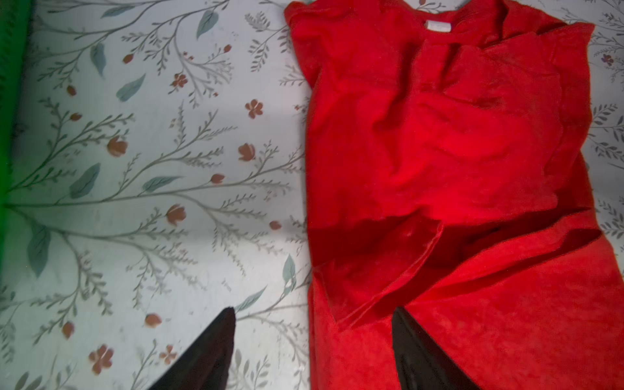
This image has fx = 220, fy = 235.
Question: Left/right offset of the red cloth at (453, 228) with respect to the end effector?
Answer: Just about 12.5 cm to the right.

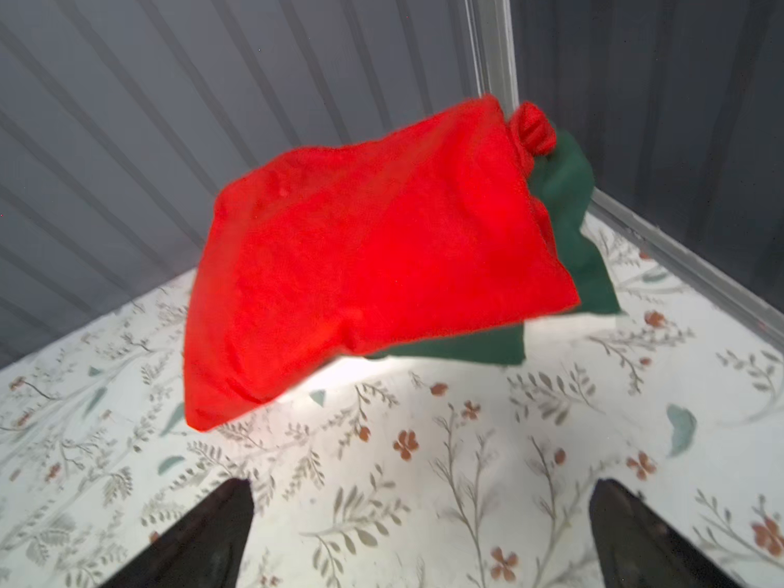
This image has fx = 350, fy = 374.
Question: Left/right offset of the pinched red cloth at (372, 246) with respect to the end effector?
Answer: Just about 2.7 cm to the left.

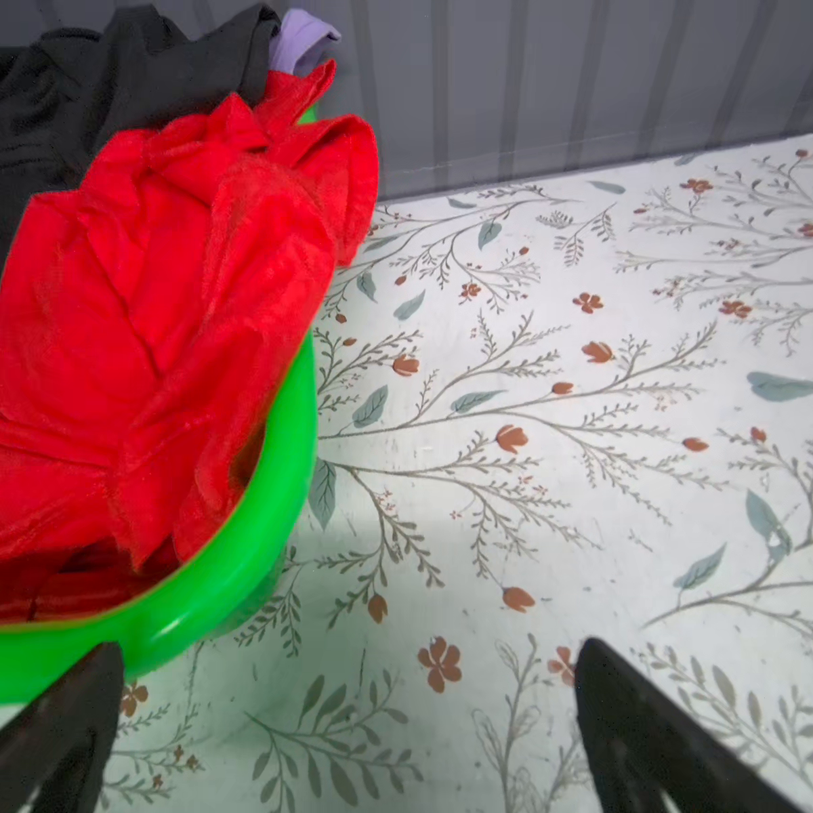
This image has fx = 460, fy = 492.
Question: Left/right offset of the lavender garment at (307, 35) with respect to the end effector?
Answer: Just about 2.1 cm to the left.

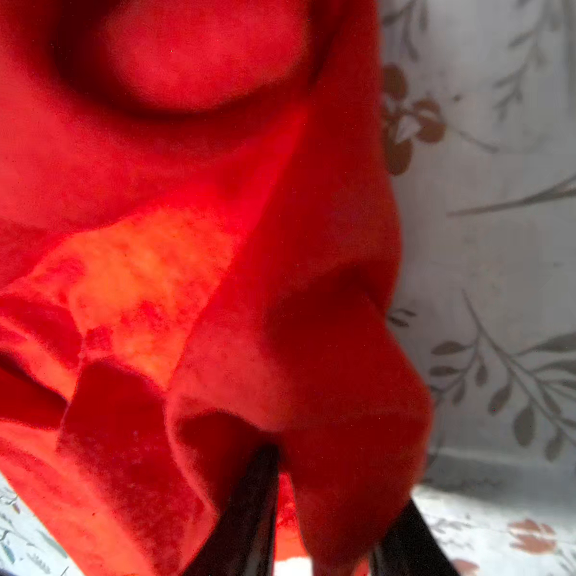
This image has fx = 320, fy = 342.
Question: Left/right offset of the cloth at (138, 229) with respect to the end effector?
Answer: Just about 4.2 cm to the left.

